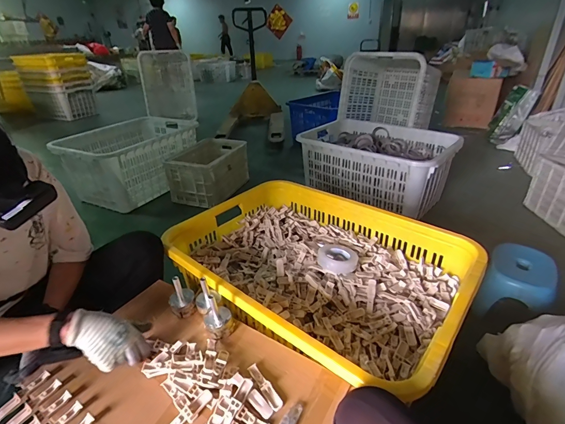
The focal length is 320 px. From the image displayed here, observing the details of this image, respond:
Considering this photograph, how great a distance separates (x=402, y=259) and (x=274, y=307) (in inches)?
19.56

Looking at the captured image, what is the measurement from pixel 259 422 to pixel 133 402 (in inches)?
9.65

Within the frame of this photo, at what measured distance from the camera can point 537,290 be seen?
1.23 meters

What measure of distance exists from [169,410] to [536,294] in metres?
1.35

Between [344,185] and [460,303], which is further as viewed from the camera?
[344,185]

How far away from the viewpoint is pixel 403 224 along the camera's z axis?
1093 mm

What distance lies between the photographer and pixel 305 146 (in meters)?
2.15

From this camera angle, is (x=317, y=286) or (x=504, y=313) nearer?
(x=317, y=286)

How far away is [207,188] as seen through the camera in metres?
2.05

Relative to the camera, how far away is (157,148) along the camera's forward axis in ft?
7.31

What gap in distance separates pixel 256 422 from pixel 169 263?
1.684 ft

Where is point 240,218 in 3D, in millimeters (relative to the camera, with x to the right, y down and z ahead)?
(-161, 25, 1229)

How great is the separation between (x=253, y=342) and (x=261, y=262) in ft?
1.28

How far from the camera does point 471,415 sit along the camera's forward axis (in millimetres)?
1052

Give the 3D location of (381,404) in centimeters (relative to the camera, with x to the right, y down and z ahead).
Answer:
(14.9, 28.9, 48.1)

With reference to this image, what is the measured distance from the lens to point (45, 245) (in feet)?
2.75

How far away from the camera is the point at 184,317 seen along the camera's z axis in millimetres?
771

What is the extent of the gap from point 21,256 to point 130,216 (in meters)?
1.23

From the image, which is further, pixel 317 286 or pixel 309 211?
pixel 309 211

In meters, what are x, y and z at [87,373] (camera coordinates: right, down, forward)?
(-0.398, 0.329, 0.654)

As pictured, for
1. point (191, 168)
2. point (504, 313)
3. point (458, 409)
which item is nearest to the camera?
point (458, 409)

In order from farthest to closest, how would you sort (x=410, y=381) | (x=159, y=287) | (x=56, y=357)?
(x=159, y=287), (x=56, y=357), (x=410, y=381)

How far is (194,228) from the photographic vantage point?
108.6 cm
